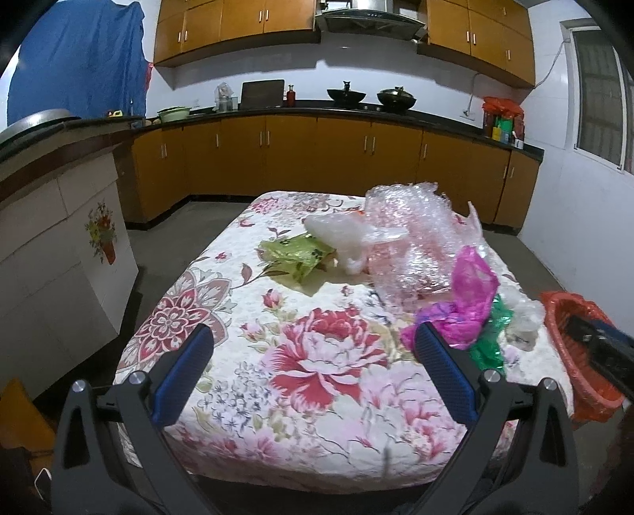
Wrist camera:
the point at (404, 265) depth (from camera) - 28.3 centimetres
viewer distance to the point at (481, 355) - 17.9 centimetres
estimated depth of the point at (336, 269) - 35.1 centimetres
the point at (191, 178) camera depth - 186.9 centimetres
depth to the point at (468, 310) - 22.2 centimetres
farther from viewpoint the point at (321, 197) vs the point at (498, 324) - the point at (321, 197)
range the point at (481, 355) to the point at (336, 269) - 22.7 centimetres
